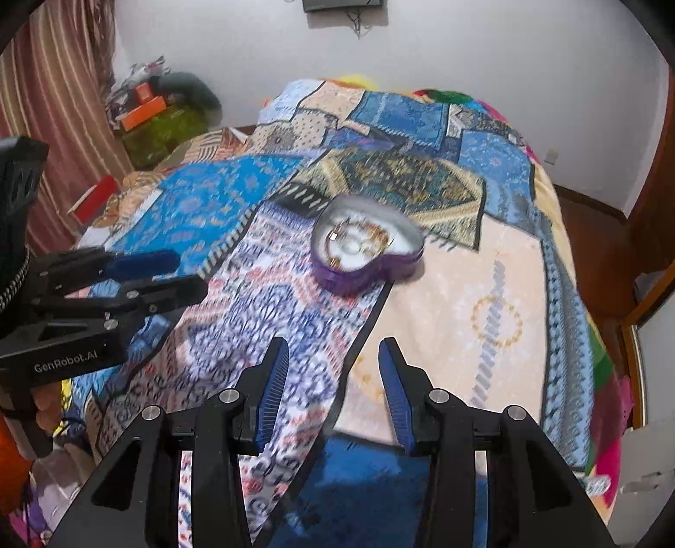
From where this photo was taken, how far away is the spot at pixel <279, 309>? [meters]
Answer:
Roughly 0.21 m from the viewpoint.
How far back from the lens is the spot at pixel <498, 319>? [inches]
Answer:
Roughly 8 in from the viewpoint.
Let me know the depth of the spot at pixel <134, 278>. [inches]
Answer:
Its depth is about 6 in.
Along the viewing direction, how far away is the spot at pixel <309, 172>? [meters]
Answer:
Its depth is about 0.31 m.
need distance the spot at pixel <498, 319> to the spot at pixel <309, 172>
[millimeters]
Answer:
260 mm
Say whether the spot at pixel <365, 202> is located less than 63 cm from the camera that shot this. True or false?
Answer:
true
